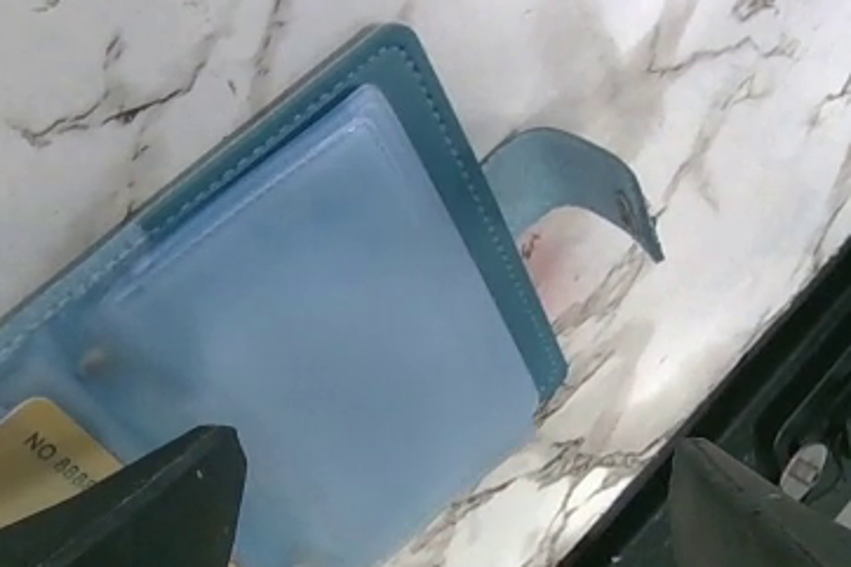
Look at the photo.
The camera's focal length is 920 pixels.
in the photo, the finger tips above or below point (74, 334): Below.
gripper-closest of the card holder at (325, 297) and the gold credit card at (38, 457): The card holder.
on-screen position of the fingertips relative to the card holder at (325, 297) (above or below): Below.
